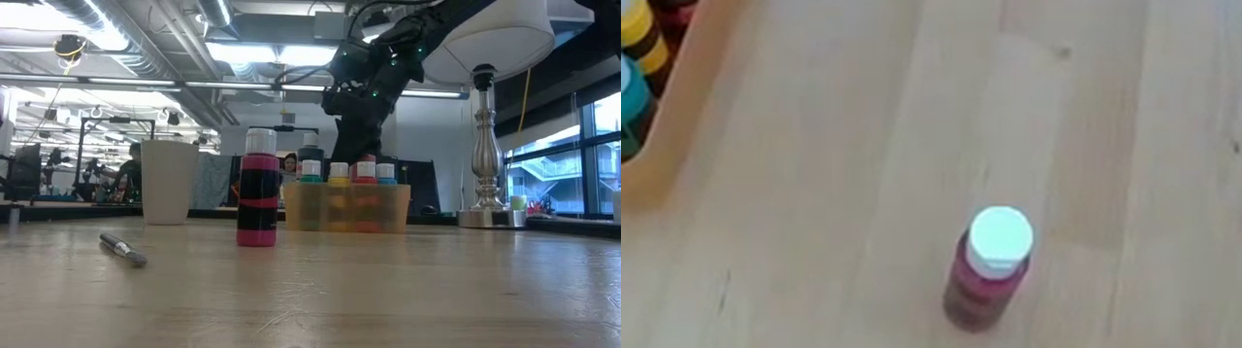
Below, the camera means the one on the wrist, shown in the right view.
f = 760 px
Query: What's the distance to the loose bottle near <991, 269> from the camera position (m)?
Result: 0.319 m.
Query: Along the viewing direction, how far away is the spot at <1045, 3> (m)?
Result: 0.498 m.
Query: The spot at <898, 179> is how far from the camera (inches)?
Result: 17.1 in.
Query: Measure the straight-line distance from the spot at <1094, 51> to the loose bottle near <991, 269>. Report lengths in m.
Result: 0.217 m.
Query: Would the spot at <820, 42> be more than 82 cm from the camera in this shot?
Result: No.
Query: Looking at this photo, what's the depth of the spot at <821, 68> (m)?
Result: 0.464 m.
